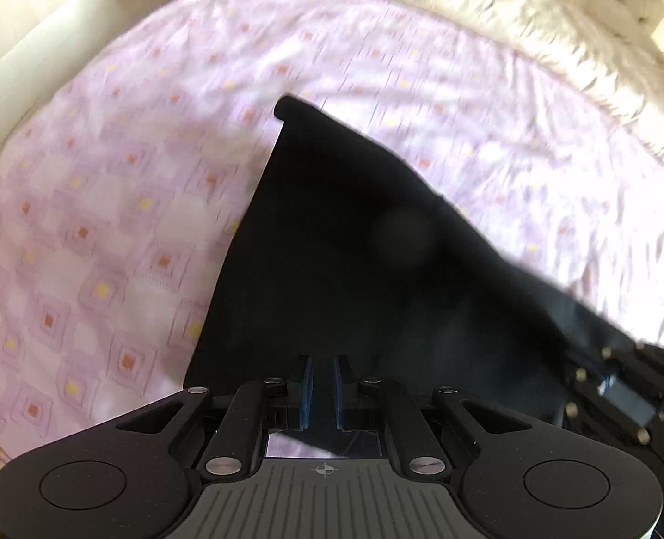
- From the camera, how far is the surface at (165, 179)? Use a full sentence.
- The surface at (165, 179) sits 23.9 cm from the camera.
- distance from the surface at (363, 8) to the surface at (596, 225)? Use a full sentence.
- The segment joining the surface at (363, 8) and the surface at (596, 225) has a length of 42.4 cm.
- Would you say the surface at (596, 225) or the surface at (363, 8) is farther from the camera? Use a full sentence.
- Measured from the camera, the farther of the surface at (596, 225) and the surface at (363, 8) is the surface at (363, 8).
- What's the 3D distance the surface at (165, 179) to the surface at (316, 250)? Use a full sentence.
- The 3D distance between the surface at (165, 179) and the surface at (316, 250) comes to 13.2 cm.
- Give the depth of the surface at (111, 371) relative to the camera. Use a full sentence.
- The distance from the camera to the surface at (111, 371) is 18.2 cm.
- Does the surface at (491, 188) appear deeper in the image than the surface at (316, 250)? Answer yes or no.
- yes
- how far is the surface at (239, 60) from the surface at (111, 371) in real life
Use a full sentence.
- distance from the surface at (111, 371) to the surface at (239, 60) is roughly 31.5 cm
